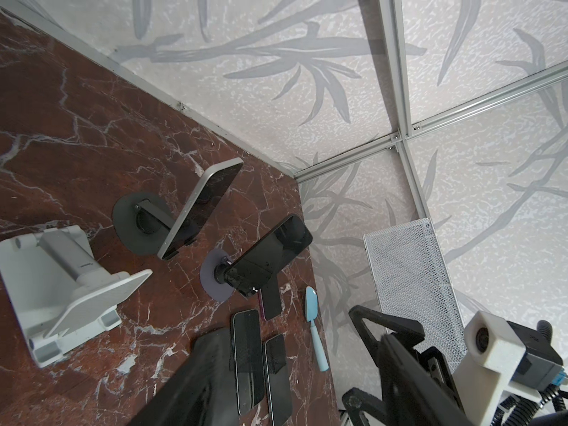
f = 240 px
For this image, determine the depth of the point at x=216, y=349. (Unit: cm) 9.2 centimeters
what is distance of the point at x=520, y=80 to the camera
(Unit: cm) 58.0 centimeters
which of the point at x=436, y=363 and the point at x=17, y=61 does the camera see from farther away The point at x=17, y=61
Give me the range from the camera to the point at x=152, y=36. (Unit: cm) 37.0 centimeters
